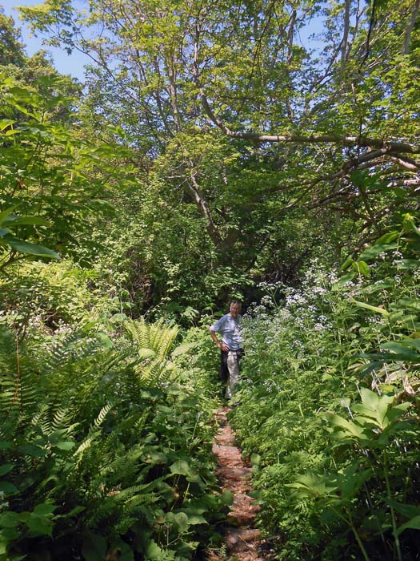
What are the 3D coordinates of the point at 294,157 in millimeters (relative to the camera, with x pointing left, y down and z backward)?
(-1446, -2114, -6836)

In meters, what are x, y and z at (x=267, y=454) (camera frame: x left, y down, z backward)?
(-0.55, 1.65, -3.78)

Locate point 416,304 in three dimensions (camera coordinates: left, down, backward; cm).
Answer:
(-139, 16, -267)

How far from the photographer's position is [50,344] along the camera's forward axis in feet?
13.9

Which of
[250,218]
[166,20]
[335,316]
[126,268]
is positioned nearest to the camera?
[335,316]

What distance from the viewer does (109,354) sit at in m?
3.41

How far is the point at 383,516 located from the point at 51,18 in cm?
1435

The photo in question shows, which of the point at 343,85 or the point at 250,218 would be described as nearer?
the point at 343,85

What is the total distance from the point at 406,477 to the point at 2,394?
244 centimetres

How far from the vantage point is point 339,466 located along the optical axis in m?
2.64

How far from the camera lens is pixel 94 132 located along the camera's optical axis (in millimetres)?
12234

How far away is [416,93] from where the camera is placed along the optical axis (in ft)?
16.6

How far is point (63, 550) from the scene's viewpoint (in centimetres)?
202

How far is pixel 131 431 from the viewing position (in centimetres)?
284

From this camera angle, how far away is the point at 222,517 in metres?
3.08

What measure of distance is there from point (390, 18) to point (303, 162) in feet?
13.8

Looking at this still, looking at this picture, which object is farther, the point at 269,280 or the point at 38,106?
the point at 269,280

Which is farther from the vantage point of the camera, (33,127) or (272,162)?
(272,162)

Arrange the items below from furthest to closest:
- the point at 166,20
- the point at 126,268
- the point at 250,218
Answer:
1. the point at 250,218
2. the point at 126,268
3. the point at 166,20

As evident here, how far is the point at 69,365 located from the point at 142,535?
3.83 feet

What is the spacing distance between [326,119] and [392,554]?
209 inches

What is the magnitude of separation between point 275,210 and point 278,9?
13.7 ft

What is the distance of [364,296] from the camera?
3492 mm
